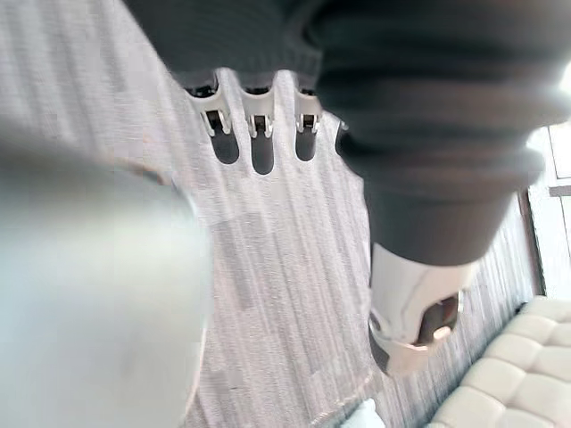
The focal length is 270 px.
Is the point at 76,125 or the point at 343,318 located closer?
the point at 76,125

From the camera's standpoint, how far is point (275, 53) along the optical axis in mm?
84

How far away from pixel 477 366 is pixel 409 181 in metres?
1.401

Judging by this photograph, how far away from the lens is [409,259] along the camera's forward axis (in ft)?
0.280

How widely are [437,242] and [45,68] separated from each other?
0.707 m

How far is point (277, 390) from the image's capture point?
27.74 inches

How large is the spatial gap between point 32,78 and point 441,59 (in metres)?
0.694

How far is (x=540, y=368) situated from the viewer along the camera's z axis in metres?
0.987

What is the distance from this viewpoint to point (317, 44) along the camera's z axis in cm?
6.8

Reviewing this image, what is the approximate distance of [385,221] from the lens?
83mm

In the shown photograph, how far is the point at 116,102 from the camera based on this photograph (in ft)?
1.793

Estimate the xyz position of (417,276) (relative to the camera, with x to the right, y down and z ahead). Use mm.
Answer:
(41, 18, 88)

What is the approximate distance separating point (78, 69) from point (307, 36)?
25.99 inches

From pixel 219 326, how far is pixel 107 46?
647 mm

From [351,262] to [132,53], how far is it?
2.558ft

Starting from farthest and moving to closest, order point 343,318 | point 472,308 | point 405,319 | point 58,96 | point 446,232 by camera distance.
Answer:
point 472,308 → point 343,318 → point 58,96 → point 405,319 → point 446,232

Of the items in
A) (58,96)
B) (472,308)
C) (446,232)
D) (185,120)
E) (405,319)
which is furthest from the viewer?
(472,308)

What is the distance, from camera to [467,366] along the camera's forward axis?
112.7cm

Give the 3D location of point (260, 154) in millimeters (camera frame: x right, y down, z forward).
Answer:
(-22, -47, 189)

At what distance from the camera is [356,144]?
7.2 cm

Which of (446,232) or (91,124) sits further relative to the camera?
(91,124)

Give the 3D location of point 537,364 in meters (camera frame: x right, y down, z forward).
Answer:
(0.939, 0.548, 1.011)
